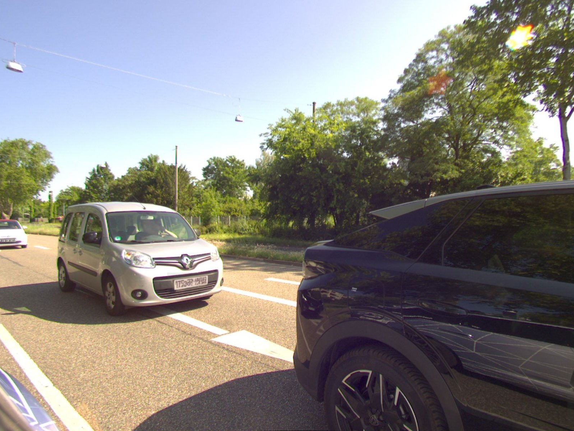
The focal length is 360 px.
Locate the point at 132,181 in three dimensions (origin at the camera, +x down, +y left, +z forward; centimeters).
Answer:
(-498, 2351, 5567)

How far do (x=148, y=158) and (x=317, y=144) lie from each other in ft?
140

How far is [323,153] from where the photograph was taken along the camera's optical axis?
21.8 metres

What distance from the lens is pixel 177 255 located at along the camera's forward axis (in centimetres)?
555

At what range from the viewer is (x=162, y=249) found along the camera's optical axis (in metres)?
5.62

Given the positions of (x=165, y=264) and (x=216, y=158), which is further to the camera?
(x=216, y=158)

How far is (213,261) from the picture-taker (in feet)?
20.1

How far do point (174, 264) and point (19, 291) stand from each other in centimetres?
452

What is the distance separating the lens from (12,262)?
1341 cm

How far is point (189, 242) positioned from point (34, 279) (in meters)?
5.54

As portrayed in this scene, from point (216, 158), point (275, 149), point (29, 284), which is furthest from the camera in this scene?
point (216, 158)

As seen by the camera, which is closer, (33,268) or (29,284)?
(29,284)

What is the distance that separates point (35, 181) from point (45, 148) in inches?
299

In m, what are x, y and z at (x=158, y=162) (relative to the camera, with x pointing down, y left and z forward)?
(-8.38, 20.83, 59.16)

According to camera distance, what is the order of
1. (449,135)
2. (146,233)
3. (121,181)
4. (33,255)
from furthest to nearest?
(121,181) → (449,135) → (33,255) → (146,233)

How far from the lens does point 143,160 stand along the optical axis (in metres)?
58.3

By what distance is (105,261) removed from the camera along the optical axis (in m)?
5.59

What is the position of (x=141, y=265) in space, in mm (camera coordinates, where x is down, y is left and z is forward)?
(710, 2094, 5274)

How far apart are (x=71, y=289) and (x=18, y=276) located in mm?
3576

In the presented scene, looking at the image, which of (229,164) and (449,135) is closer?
(449,135)

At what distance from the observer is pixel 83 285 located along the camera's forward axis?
800cm

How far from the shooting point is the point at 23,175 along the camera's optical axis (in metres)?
73.8

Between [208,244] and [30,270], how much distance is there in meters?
7.72
